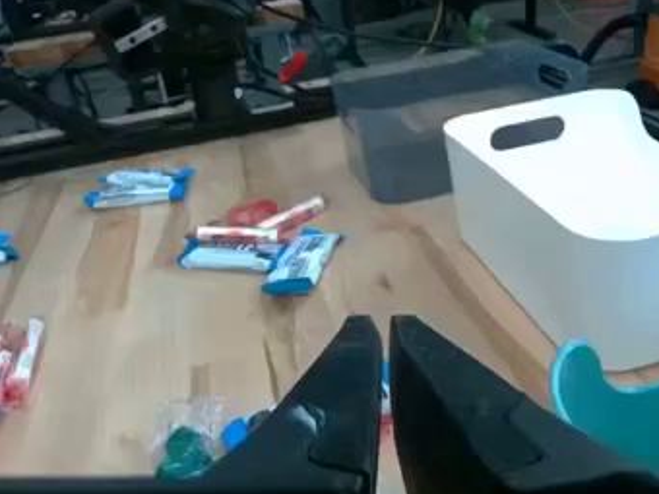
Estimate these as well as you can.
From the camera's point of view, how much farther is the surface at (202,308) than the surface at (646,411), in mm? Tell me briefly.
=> Approximately 183 millimetres.
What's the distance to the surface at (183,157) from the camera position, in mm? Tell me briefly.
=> It's 684 millimetres away.
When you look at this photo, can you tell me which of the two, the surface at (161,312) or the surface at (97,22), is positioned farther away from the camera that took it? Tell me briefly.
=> Farther: the surface at (97,22)
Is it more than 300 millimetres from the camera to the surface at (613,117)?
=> Yes.
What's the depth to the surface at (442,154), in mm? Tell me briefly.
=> 495 millimetres from the camera.
